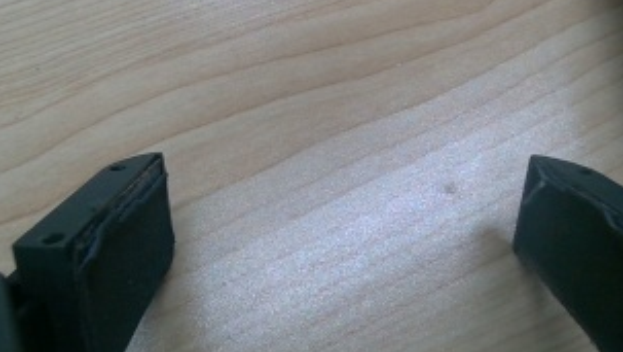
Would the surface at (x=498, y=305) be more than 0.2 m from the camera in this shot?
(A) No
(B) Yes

(A)

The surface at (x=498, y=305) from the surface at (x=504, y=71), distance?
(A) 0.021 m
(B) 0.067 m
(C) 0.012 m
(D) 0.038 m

(B)

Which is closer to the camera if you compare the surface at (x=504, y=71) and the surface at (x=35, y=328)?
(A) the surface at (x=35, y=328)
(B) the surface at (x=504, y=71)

(A)

